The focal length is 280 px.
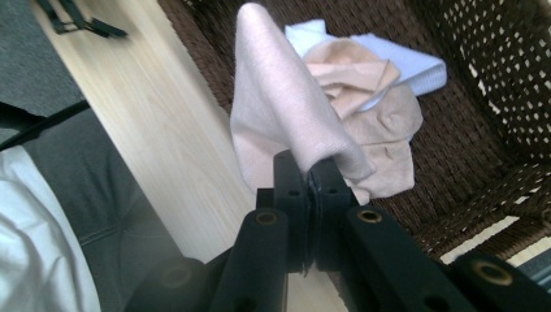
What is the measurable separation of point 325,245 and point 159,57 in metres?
0.35

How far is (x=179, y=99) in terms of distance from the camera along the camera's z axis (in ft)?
1.17

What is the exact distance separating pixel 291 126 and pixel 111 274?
0.49 metres

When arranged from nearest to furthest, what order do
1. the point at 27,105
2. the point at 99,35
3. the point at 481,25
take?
the point at 481,25
the point at 99,35
the point at 27,105

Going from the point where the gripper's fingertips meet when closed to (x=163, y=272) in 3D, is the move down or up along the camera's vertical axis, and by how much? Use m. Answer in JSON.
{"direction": "down", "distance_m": 0.017}

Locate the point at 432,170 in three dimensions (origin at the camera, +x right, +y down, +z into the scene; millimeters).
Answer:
(188, 18, 337)

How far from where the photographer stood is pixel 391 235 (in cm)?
6.4

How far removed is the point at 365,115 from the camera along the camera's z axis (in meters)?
0.32

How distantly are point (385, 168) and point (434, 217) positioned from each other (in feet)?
0.31

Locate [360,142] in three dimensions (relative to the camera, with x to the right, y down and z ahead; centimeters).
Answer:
(9.7, -1.5, 32.0)

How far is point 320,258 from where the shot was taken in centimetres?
8.3

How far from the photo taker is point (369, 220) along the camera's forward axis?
0.235 feet

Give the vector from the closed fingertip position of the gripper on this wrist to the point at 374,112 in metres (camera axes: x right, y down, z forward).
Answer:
(0.103, -0.055, 0.203)

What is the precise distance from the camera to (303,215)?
8.1 cm

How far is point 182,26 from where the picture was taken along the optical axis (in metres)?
0.24

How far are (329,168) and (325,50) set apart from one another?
247 mm

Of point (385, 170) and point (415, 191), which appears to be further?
point (415, 191)

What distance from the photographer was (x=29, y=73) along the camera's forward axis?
41.81 inches

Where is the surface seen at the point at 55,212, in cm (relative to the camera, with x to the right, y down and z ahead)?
(-33.7, 8.7, 42.9)

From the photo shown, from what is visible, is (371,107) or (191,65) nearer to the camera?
(371,107)

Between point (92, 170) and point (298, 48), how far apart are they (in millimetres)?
366

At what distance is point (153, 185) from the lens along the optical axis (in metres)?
0.36

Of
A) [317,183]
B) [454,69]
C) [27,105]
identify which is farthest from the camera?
[27,105]

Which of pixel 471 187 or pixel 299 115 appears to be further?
pixel 471 187

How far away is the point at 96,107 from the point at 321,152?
366mm

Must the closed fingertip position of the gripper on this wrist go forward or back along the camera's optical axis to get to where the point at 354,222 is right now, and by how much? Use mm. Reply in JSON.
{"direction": "back", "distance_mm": 43}

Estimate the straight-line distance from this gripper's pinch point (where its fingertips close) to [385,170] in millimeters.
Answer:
230
